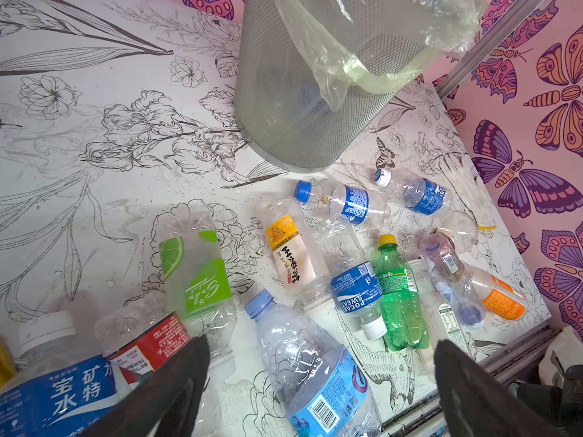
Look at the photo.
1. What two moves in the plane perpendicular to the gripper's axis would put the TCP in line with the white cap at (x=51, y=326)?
In the end effector's frame, pointing the fingers straight at the white cap at (x=51, y=326) calls for a shift of 21.7 centimeters to the left and 7.6 centimeters down.
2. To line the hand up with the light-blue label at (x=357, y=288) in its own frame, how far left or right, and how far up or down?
Move the gripper 4.5 centimeters to the right and 13.7 centimeters down.
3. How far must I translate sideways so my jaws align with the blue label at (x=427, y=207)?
Looks like 20.9 centimeters to the right.
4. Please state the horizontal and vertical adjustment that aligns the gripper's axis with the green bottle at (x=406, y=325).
The sideways and vertical offset from the gripper's axis to the green bottle at (x=406, y=325) is 11.4 centimeters to the right and 18.9 centimeters down.
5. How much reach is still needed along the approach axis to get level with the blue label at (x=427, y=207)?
37.8 centimeters.
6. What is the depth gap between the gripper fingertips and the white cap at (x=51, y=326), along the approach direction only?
Close to 7.5 centimeters.
